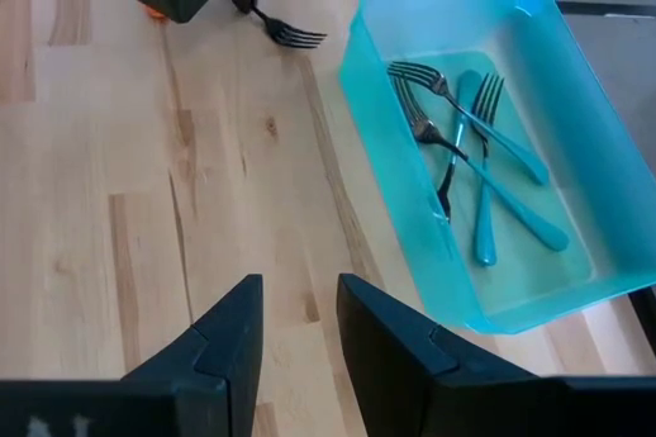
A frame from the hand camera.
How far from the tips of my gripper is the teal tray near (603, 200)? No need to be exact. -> The gap is 35 centimeters.
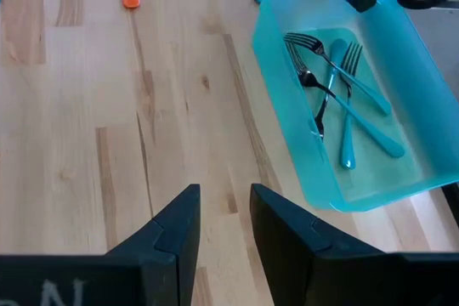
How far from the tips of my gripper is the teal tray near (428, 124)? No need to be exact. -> The gap is 35 centimeters.
